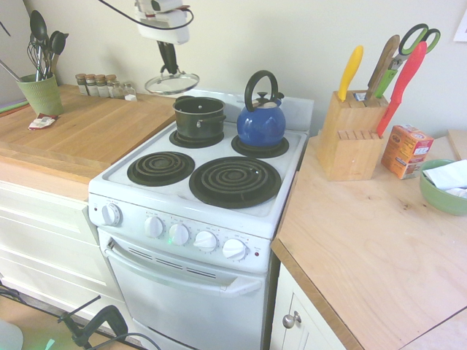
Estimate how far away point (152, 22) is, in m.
0.76
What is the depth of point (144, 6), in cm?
70.6
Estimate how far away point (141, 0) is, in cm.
69.8
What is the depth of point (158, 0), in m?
0.68
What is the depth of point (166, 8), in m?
0.68
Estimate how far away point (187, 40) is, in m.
0.74
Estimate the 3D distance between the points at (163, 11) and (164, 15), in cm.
1.3
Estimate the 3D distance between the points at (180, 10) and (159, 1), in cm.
5.3
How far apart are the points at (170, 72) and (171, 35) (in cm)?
13.5
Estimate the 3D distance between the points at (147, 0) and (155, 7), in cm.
2.8
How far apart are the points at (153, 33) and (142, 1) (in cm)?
9.1
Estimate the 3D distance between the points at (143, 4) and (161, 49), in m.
0.13
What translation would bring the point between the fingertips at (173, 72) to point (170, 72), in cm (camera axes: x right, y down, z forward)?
-0.7, 0.2, -0.7
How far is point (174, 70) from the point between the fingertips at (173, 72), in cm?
1.3
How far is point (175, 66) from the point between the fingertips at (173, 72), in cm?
2.2
